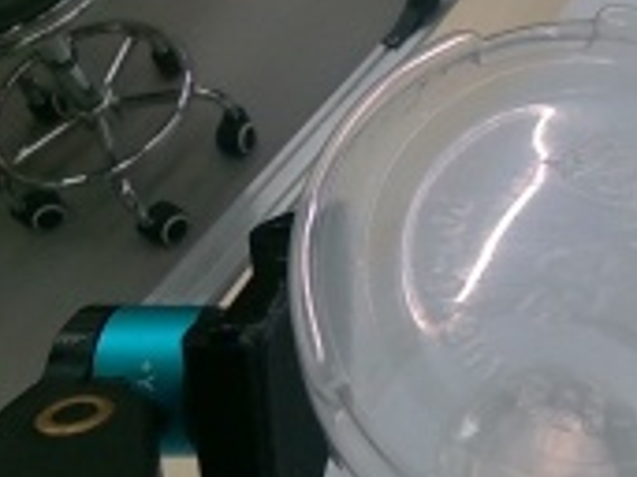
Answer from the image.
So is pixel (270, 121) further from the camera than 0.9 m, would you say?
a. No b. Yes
b. Yes
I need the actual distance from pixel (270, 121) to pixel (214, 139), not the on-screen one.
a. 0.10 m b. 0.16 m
a. 0.10 m
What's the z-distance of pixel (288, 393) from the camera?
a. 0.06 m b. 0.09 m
b. 0.09 m
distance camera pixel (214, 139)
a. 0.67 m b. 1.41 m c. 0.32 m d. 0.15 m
b. 1.41 m
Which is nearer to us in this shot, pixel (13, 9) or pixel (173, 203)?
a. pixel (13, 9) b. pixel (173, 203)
a. pixel (13, 9)
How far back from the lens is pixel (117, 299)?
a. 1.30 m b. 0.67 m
a. 1.30 m
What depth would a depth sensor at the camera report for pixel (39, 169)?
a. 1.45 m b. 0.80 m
a. 1.45 m
